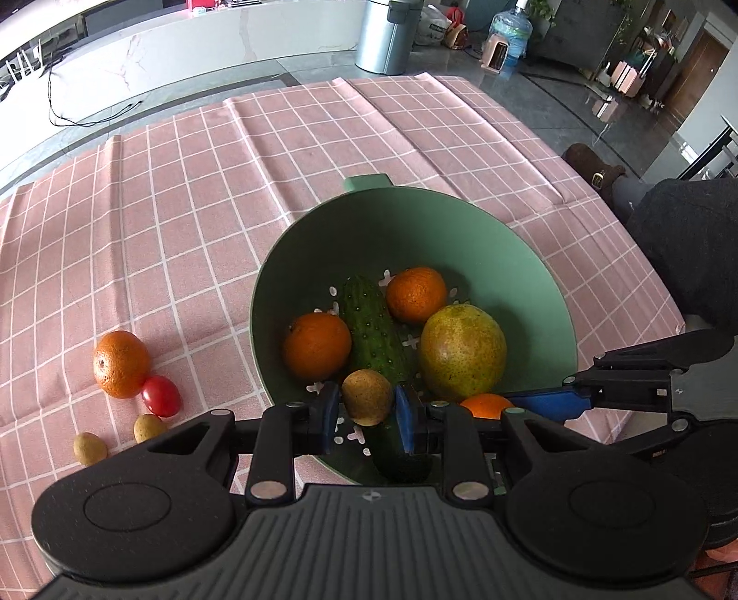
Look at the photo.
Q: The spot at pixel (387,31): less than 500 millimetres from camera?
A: nope
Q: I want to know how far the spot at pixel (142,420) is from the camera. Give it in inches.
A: 7.0 inches.
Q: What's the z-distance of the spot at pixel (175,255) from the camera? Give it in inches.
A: Depth: 10.2 inches.
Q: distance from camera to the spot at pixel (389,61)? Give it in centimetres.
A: Close to 123.0 centimetres.
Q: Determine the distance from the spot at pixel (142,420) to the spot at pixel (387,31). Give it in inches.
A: My estimate is 61.1 inches.
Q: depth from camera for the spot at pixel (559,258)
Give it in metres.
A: Around 0.337 metres.
